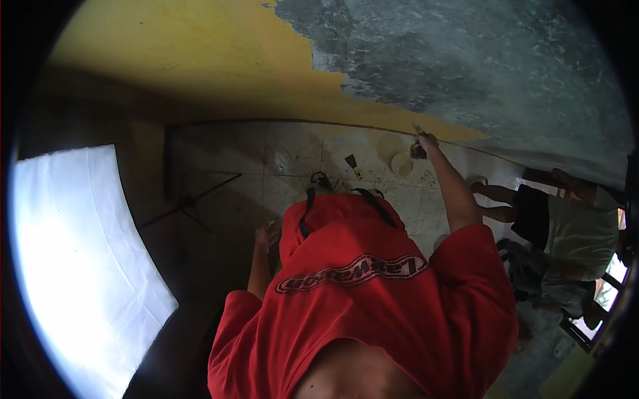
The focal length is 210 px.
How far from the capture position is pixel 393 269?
262mm

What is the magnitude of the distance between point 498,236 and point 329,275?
6.889ft

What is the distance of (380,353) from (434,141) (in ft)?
2.05

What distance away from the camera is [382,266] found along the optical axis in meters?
0.27

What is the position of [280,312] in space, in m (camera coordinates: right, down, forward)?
(-0.060, 0.140, 0.226)

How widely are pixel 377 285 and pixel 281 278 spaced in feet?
0.53

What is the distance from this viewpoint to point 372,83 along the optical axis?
1.666 ft

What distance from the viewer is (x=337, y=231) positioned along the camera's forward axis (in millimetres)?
368

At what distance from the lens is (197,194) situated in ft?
3.92

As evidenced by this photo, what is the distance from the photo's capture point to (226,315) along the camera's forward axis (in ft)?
0.92

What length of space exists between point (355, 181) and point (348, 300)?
120.0cm

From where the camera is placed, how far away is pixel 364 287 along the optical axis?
0.769ft

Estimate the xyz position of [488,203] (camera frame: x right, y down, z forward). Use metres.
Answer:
(1.427, 0.020, 1.407)

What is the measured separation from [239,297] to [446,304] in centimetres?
33.6

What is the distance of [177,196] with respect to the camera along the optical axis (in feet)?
3.68

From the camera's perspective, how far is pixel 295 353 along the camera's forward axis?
166mm

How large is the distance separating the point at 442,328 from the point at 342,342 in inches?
3.99

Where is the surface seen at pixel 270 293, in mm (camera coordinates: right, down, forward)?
(-84, 135, 270)
